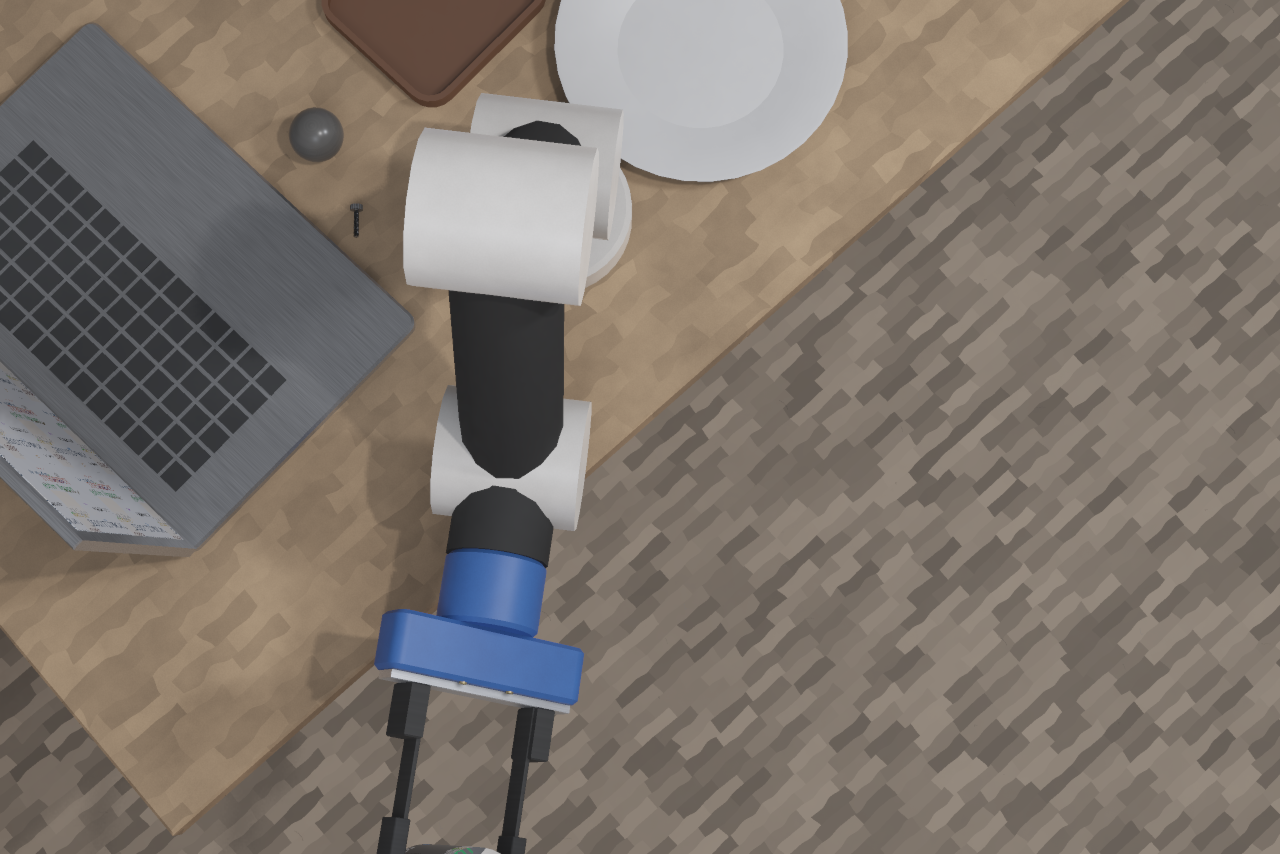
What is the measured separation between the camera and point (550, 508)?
1.194m

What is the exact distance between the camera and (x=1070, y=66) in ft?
7.500

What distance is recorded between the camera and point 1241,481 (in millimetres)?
2192

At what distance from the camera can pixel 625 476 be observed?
2192 millimetres

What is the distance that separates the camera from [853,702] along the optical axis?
2.144 metres

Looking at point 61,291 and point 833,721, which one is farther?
point 833,721

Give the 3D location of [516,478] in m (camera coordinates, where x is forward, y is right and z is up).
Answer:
(1.185, -0.080, -0.033)

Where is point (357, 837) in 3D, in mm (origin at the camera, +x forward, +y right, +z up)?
(2116, -325, -472)

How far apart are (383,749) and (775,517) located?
0.533 m

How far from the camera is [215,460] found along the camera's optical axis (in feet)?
4.291

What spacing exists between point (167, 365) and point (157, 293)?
0.054m

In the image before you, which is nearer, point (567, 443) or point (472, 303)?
point (472, 303)

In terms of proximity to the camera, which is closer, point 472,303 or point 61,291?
point 472,303

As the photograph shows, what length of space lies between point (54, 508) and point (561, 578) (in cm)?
110.7

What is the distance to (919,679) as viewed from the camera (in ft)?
7.050

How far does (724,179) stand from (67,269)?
481 millimetres

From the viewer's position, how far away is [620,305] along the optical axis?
1341 millimetres
